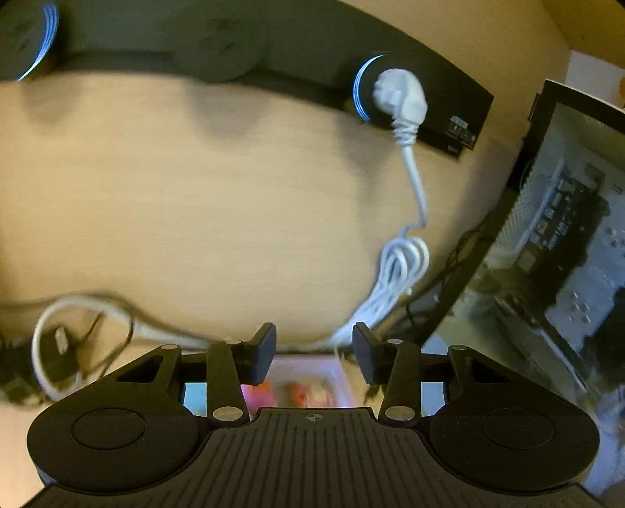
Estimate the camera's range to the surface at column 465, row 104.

About 22.6 centimetres

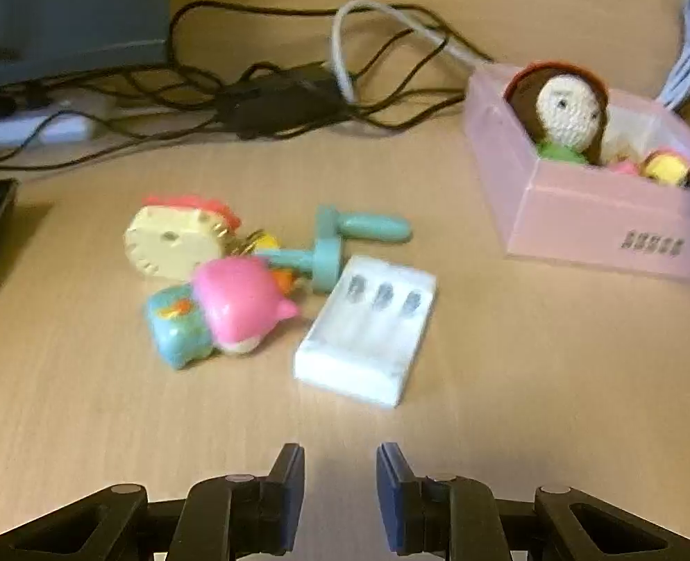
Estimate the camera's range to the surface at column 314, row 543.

About 16.7 centimetres

